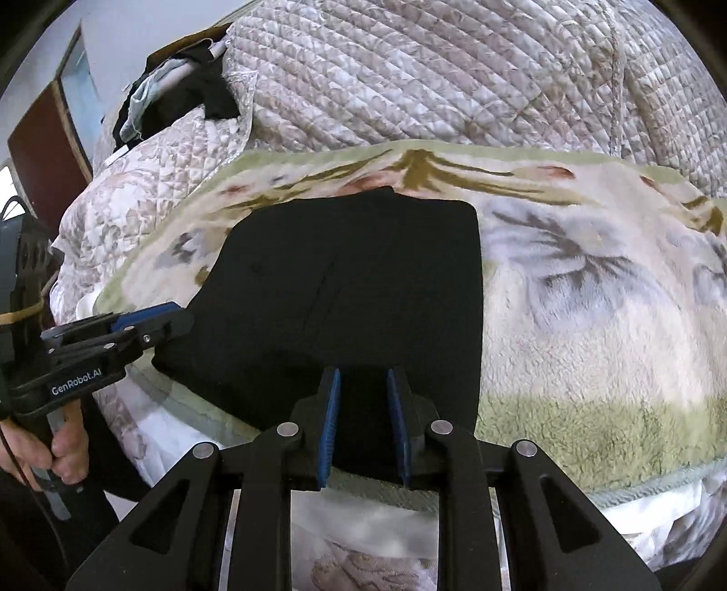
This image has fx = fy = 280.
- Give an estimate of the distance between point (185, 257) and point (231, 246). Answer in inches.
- Best guess: 5.0 in.
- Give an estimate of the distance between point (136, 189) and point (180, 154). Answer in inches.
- Best guess: 4.7 in.
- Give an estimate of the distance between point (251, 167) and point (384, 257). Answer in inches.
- Best guess: 18.0 in.
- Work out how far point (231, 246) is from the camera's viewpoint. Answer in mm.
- 217 mm or so.
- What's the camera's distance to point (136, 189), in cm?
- Its depth is about 33.7 cm.
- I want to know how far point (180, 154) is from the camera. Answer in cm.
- I'd say 40.0 cm.
